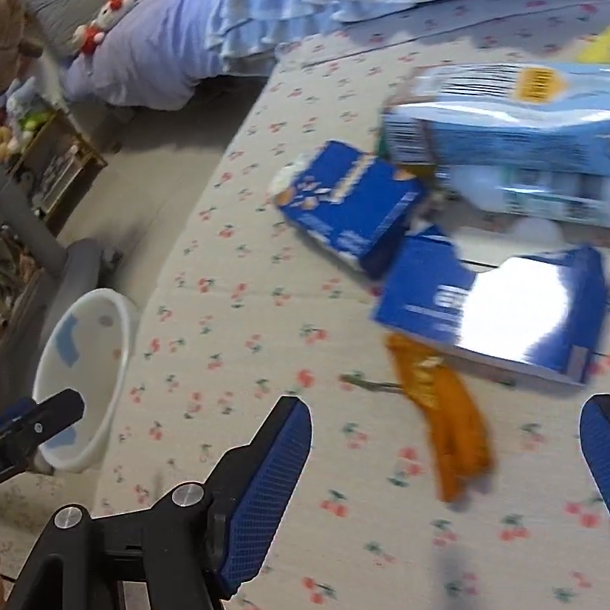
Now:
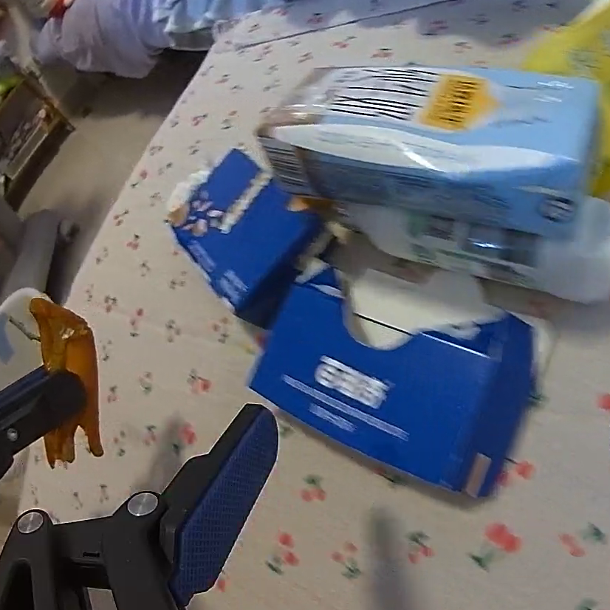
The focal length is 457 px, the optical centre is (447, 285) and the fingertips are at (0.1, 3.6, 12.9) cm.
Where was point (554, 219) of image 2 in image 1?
out of view
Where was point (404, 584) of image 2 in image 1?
[522, 471]
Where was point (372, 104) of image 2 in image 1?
[474, 87]
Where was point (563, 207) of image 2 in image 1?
out of view
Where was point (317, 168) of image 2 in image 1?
[437, 135]
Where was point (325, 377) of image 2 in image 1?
[444, 300]
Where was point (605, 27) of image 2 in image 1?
out of view
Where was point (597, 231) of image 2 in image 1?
out of view
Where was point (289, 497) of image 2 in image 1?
[411, 412]
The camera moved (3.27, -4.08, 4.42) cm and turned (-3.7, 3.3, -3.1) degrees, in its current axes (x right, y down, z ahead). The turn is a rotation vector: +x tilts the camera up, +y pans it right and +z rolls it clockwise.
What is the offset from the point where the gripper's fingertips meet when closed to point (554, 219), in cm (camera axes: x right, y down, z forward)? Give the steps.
Same point in image 1: out of view, so can't triangulate
Depth: about 13.4 cm
Right of the camera = (x - centre x) * depth / focal length = (554 - 447) * 13.4 / 457 = 3.1 cm
Down from the camera = (y - centre y) * depth / focal length = (219 - 285) * 13.4 / 457 = -1.9 cm
Offset = (right, down, depth) - fingertips = (3.1, -1.9, 13.4) - (0.1, 3.6, 12.9) = (3.0, -5.5, 0.5) cm
If I closed now, would that point be between the fingertips? no
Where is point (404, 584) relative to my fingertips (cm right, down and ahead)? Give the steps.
Same point in image 1: (522, 471)
Lens distortion: too large to triangulate
Depth: about 14.0 cm
Right of the camera: about -1.6 cm
Down from the camera: about 10.9 cm
Offset = (right, down, depth) - fingertips = (-1.6, 10.9, 14.0) - (0.1, 3.6, 12.9) = (-1.7, 7.3, 1.1) cm
If I closed now, would that point be between the fingertips? no
